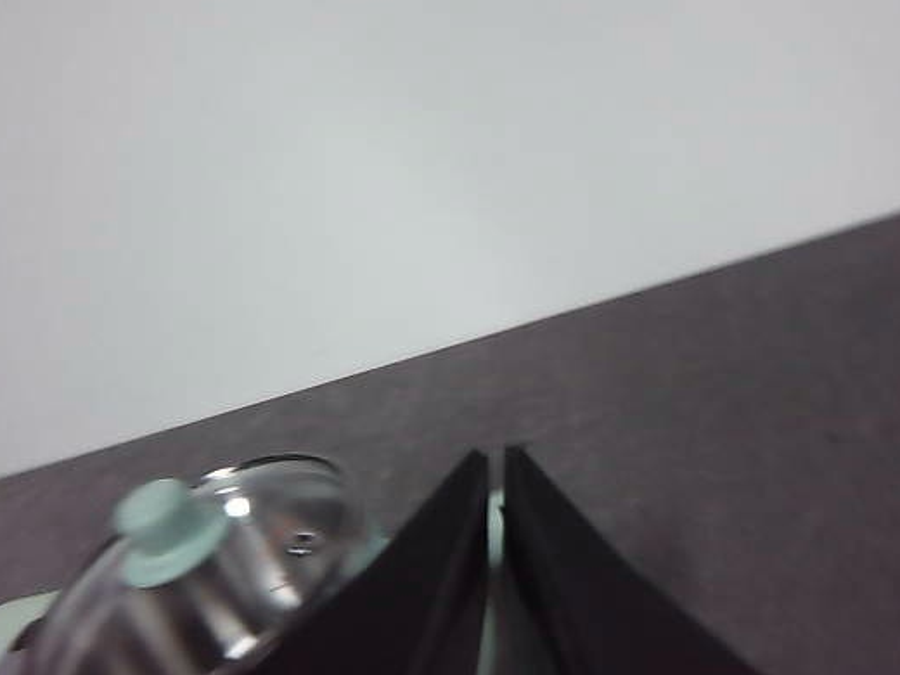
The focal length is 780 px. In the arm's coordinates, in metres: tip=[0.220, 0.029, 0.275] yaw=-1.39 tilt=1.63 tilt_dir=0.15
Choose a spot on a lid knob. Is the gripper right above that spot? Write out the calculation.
Lid knob: pixel (167, 527)
Going straight down, the gripper lands: below the picture
Gap right in the picture ≈ -0.177 m
Gap up in the picture ≈ 0.179 m
Picture right, in the arm's axes = (cos(yaw), sin(yaw)) = (cos(-1.39), sin(-1.39)) = (0.180, -0.984)
Picture up, in the arm's axes = (-sin(yaw), cos(yaw)) = (0.984, 0.180)
Move = gap right × picture right + gap up × picture up = -0.177 × (0.180, -0.984) + 0.179 × (0.984, 0.180) = (0.144, 0.206) m
Goal = tip + move = (0.220, 0.029) + (0.144, 0.206) = (0.364, 0.235) m
Length of the move = √(0.144² + 0.206²) = 0.251 m
Lined up (within 0.02 m)? 0.251 ≥ 0.02, so no
